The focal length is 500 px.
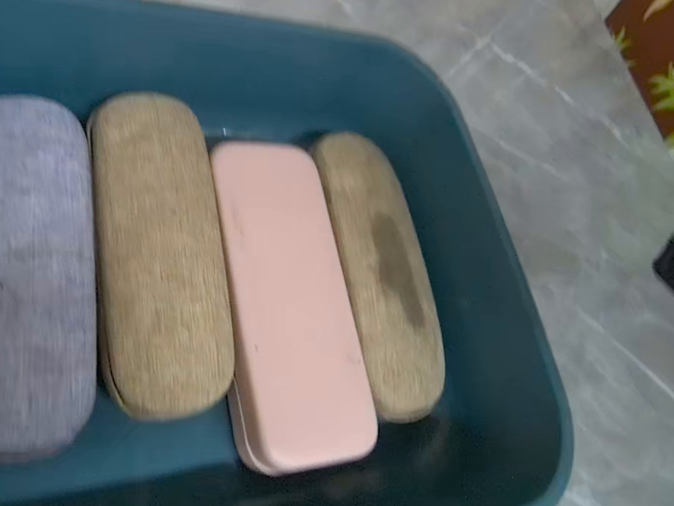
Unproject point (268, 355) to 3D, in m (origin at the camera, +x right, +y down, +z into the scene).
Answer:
(-0.034, 0.047, 0.242)

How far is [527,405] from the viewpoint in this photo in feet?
0.953

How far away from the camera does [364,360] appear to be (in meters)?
0.277

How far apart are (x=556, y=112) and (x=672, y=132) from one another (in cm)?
21.9

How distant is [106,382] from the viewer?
0.665 feet

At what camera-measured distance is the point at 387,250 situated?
1.003 ft

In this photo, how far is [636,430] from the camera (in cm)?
43.0

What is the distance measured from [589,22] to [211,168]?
0.539m

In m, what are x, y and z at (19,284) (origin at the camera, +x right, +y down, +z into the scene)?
(-0.128, 0.011, 0.180)

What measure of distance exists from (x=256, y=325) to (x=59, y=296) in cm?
9.5

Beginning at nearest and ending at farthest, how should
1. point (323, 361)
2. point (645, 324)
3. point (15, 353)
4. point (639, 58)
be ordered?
1. point (15, 353)
2. point (323, 361)
3. point (645, 324)
4. point (639, 58)

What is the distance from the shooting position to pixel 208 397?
0.216 metres

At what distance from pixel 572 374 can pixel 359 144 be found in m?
0.224

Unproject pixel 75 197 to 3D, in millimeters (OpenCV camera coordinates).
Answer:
(-119, -25, 211)

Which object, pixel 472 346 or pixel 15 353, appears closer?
pixel 15 353

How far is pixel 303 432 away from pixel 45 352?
12.3cm

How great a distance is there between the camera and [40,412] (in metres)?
0.170

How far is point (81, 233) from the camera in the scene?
0.206 metres

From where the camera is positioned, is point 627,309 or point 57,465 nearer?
point 57,465

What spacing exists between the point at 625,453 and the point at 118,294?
374 millimetres

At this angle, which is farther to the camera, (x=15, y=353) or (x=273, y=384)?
(x=273, y=384)

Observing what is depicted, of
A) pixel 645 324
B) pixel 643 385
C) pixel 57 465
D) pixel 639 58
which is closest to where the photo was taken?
pixel 57 465

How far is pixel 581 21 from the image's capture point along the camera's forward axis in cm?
64.9
